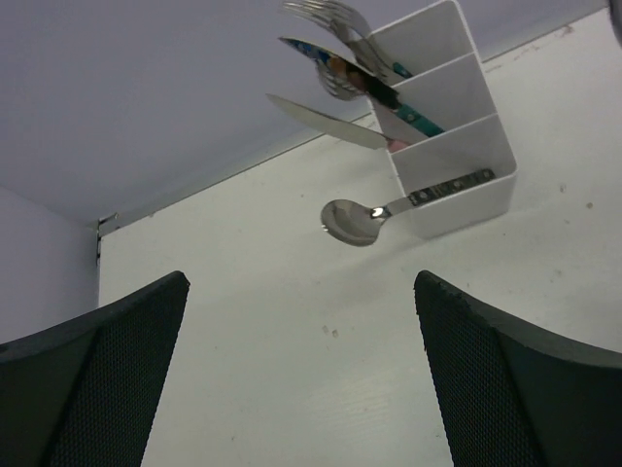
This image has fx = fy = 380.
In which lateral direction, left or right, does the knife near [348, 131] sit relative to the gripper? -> Right.
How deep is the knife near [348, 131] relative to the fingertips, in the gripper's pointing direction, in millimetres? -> 180 millimetres.
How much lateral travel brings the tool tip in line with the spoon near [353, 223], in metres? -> Right: 0.034 metres.
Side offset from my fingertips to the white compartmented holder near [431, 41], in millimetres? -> Right: 113 millimetres.
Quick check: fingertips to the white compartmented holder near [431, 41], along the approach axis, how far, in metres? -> 0.276 metres.
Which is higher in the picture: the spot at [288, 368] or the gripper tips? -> The gripper tips.
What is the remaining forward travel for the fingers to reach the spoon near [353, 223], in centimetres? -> 10.5 centimetres.
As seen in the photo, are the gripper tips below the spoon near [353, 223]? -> Yes.
